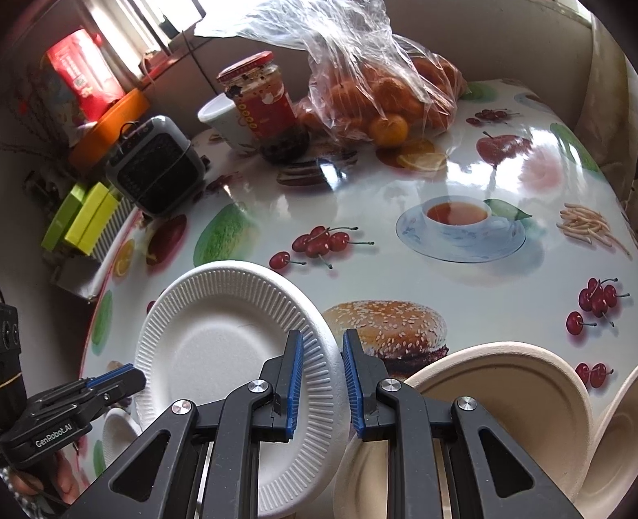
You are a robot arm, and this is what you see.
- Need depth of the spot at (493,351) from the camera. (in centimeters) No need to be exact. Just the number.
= 8
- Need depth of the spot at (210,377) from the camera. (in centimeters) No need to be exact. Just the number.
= 14
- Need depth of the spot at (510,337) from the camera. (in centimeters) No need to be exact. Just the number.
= 12
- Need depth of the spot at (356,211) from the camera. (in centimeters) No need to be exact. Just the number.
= 21
